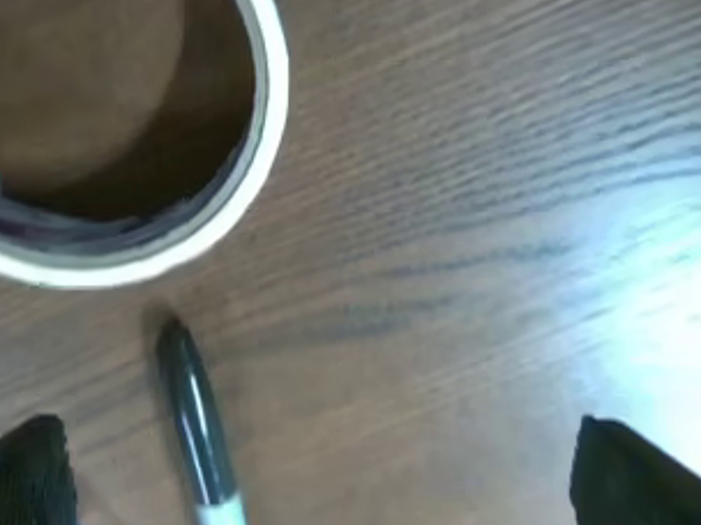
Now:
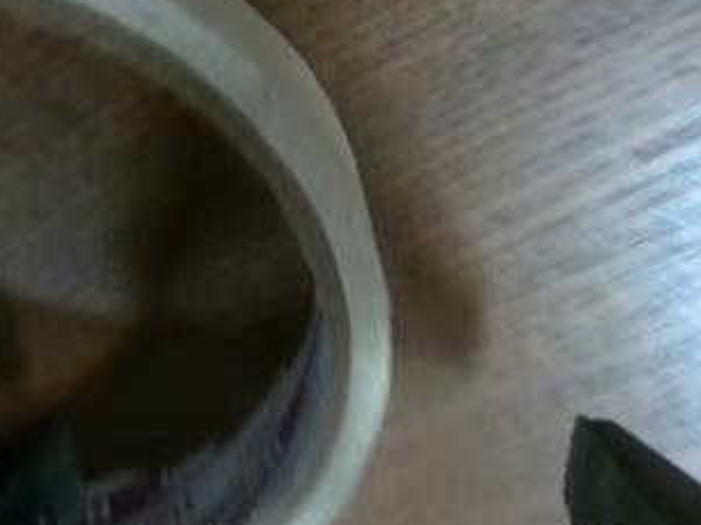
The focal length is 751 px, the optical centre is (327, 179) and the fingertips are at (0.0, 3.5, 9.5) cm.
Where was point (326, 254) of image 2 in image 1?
[253, 17]
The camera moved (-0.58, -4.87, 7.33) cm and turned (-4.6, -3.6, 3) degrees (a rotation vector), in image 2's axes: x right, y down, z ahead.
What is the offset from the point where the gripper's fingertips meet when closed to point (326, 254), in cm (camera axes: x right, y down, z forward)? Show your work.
Same point in image 1: (253, 17)
Lens distortion: small
Corrected for the turn = (253, 17) rotated by (4.6, 3.6, -3) degrees = (289, -43)
Parallax in y = -43 - 254 = -297 px
Pixels from centre = -43 - 179 = -222 px
Depth = (focal length · move down - pixels from centre · move ahead) / parallax = (751 · (-4.87) - (-222) · 7.33) / (-297) = (-3657.37 - (-1627.26)) / (-297) = -2030.11 / (-297) = 6.8 cm
Right of the camera = (x - centre x) · depth / focal length = (326 - 327) · 6.8 / 751 = 0.0 cm
Down from the camera = (y - centre y) · depth / focal length = (254 - 179) · 6.8 / 751 = 0.7 cm
From the fingertips = (right, down, depth) - fingertips = (0.0, 0.7, 6.8) - (0.0, 3.5, 9.5) = (0.0, -2.8, -2.7) cm
Is that point where the fingertips would close? no
